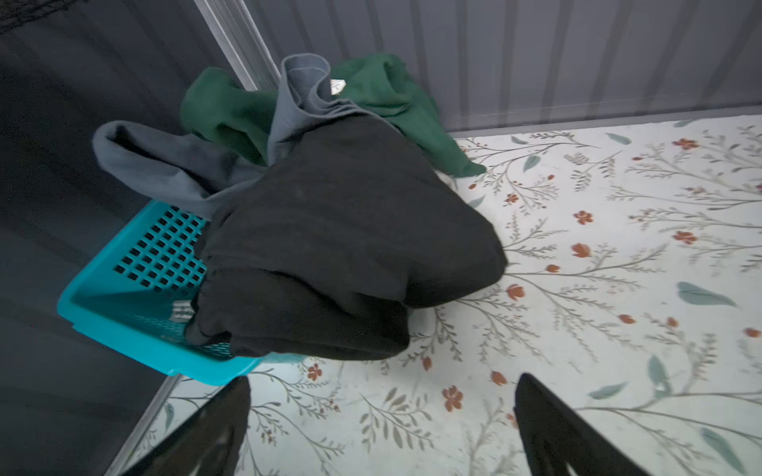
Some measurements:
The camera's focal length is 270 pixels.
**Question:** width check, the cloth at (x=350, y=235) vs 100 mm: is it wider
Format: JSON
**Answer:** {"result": true}

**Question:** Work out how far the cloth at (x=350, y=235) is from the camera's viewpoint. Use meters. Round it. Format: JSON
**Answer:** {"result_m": 0.17}

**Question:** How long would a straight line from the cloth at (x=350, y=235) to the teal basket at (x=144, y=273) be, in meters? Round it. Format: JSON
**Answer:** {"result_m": 0.29}

